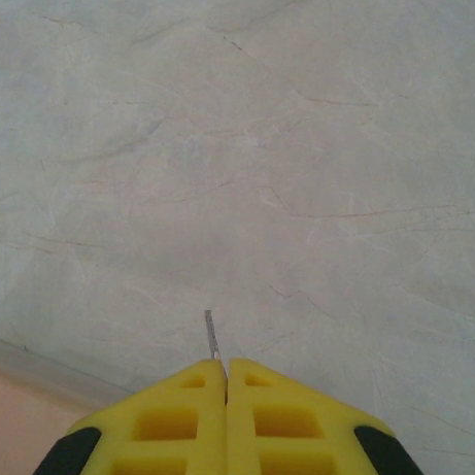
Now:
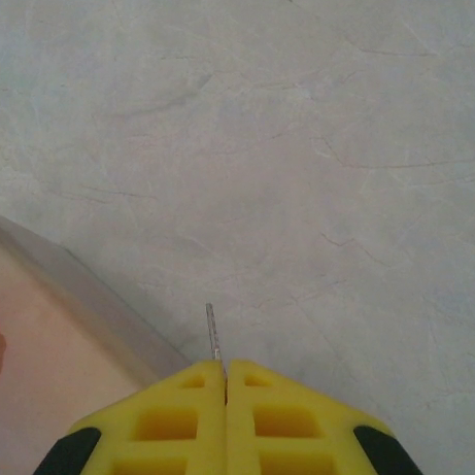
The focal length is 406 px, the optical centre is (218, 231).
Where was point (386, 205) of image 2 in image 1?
[332, 255]
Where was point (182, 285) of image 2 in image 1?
[129, 340]
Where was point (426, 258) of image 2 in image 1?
[370, 309]
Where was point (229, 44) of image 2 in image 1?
[179, 91]
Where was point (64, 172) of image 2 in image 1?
[10, 220]
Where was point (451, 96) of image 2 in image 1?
[393, 145]
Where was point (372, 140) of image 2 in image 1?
[318, 189]
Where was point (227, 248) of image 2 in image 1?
[174, 301]
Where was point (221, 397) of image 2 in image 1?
on the gripper
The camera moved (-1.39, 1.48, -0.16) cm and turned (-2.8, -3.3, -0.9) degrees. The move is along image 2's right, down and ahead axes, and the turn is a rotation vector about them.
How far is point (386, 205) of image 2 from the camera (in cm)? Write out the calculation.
Same point in image 1: (332, 255)
Lens distortion: small
With the camera's turn undone = (332, 255) rotated by (2.8, 3.3, 0.9) degrees = (357, 237)
Disparity in y = 237 - 205 = 32 px
Pixels from centre = 237 - 231 = 6 px
Depth = (focal length * move down - pixels from centre * move ahead) / disparity = (406 * 1.48 - 6 * (-0.16)) / 32 = (600.88 - (-0.96)) / 32 = 601.84 / 32 = 18.8 cm
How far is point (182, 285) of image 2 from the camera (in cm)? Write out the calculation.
Same point in image 1: (129, 340)
Lens distortion: small
With the camera's turn undone = (129, 340) rotated by (2.8, 3.3, 0.9) degrees = (153, 317)
Disparity in y = 317 - 285 = 32 px
Pixels from centre = 317 - 231 = 86 px
Depth = (focal length * move down - pixels from centre * move ahead) / disparity = (406 * 1.48 - 86 * (-0.16)) / 32 = (600.88 - (-13.76)) / 32 = 614.64 / 32 = 19.2 cm
